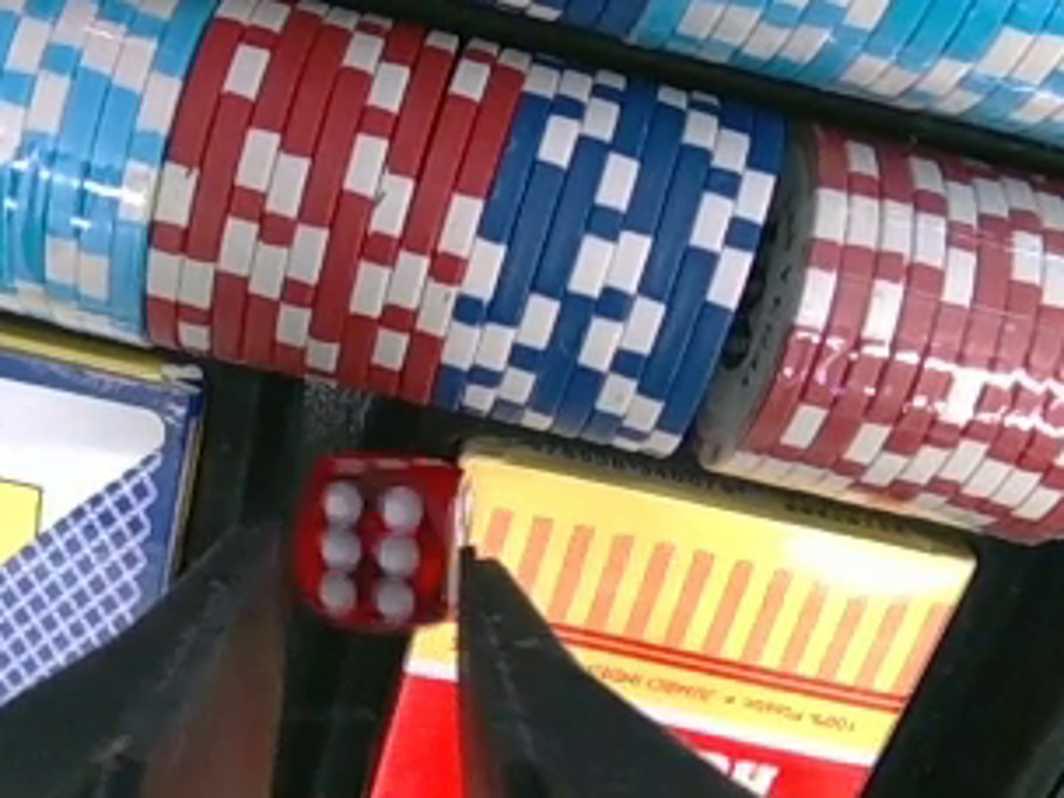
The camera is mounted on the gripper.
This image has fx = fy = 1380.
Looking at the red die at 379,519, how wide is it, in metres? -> 0.018 m
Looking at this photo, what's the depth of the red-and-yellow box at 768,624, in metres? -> 0.172 m
